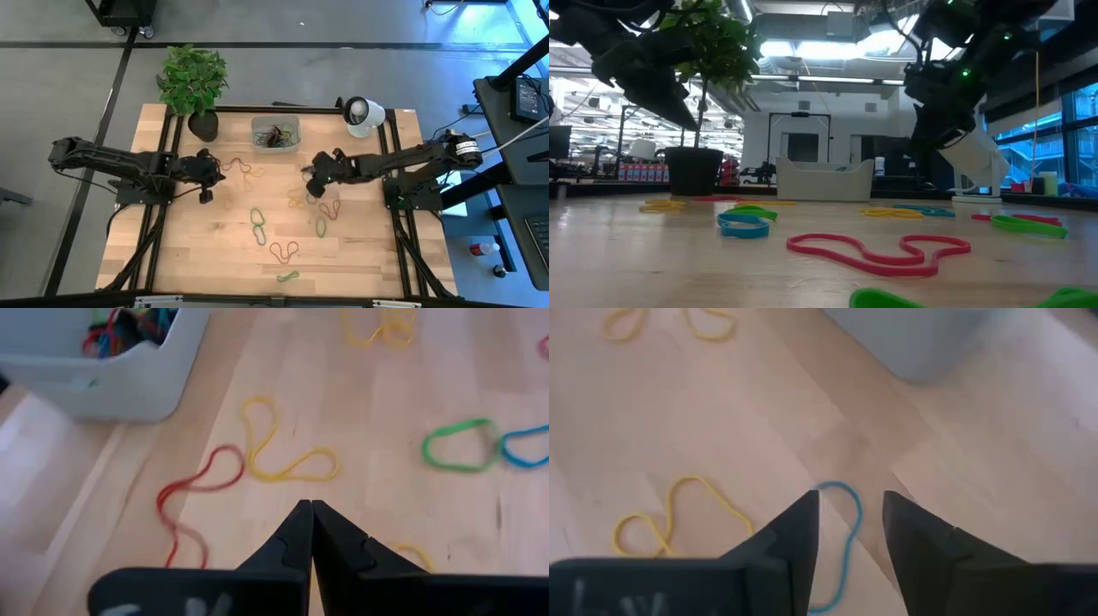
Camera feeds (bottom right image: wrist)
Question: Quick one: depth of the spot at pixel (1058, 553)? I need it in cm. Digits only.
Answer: 18.0

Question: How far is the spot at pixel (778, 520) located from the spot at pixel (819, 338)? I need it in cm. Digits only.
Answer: 20.1

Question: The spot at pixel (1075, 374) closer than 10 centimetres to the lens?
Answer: no

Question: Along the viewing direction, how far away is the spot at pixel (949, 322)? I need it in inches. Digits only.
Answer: 6.0

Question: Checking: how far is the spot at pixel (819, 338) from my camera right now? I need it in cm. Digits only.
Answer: 23.6

